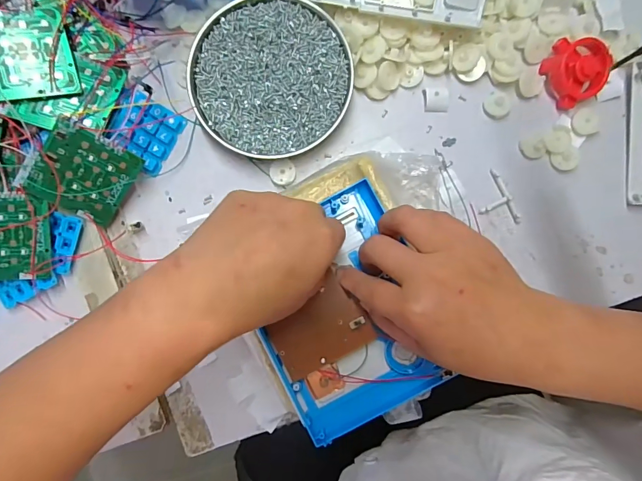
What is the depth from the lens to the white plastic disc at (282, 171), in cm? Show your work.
Edge pixels: (282, 159), (282, 187)
Actual size across the view ≈ 2.5 cm
Apparent size = 187 - 159 = 28 px
Focal length ≈ 390 px
Distance = focal length × actual size / apparent size = 390 × 2.5 / 28 = 34.8 cm
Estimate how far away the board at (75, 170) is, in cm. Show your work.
Edge pixels: (38, 152), (128, 197)
Actual size across the view ≈ 8.3 cm
Apparent size = √((128 - 38)² + (197 - 152)²) = 101 px
Distance = focal length × actual size / apparent size = 390 × 8.3 / 101 = 32.0 cm
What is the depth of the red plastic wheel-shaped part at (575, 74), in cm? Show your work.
Edge pixels: (545, 85), (609, 50)
Actual size across the view ≈ 6.1 cm
Apparent size = √((609 - 545)² + (85 - 50)²) = 73 px
Distance = focal length × actual size / apparent size = 390 × 6.1 / 73 = 32.6 cm
